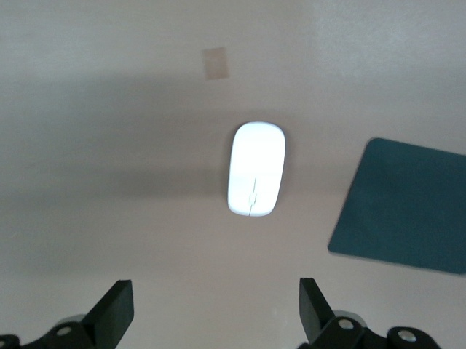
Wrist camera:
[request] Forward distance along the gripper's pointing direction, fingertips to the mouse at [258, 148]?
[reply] 15.0 cm.
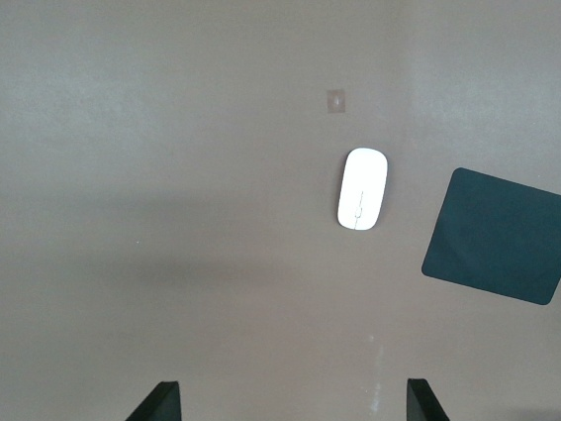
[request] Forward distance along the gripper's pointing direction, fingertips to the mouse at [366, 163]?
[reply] 36.5 cm.
